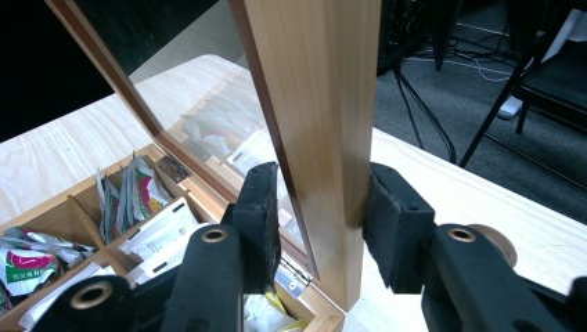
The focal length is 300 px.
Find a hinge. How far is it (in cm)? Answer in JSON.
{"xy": [292, 278], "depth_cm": 19.0}
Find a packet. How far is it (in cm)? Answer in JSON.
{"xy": [29, 266], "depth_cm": 21.0}
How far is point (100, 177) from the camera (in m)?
0.24
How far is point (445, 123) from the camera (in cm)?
138.5
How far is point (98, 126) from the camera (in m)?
0.44
